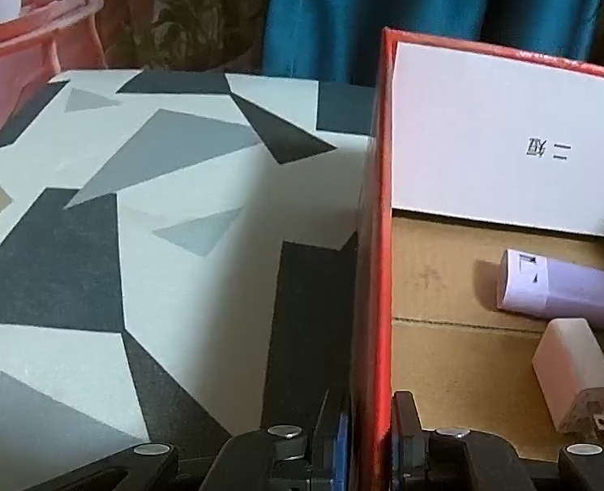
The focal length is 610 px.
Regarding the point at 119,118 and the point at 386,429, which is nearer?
the point at 386,429

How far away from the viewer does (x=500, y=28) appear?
598mm

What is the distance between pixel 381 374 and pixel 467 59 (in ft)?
0.873

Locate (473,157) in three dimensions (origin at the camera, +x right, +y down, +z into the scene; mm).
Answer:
(108, -57, 373)

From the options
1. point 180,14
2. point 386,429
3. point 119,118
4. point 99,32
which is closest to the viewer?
point 386,429

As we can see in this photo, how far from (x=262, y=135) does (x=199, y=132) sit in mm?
54

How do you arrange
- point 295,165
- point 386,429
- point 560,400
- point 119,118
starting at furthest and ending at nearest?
point 119,118 → point 295,165 → point 560,400 → point 386,429

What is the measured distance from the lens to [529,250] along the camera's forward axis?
384 millimetres

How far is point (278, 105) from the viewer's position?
548 millimetres

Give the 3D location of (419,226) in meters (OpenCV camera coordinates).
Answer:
(0.078, -0.013, 0.398)

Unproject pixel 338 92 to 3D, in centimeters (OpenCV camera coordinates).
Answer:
(3.4, -15.0, 58.1)

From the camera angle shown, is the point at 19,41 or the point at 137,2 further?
the point at 137,2

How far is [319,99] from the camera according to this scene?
1.864 feet

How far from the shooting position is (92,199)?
0.415 m

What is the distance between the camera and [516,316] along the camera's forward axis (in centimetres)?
33.5

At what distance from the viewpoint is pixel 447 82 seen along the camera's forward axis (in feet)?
1.154

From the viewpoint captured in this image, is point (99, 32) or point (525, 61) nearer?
point (525, 61)

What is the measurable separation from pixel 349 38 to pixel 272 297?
354mm

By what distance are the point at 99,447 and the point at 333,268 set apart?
17.8 cm

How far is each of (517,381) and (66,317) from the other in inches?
9.85

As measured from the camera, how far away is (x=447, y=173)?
1.245 ft

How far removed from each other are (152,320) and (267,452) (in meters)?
0.244

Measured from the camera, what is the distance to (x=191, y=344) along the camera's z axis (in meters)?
0.316
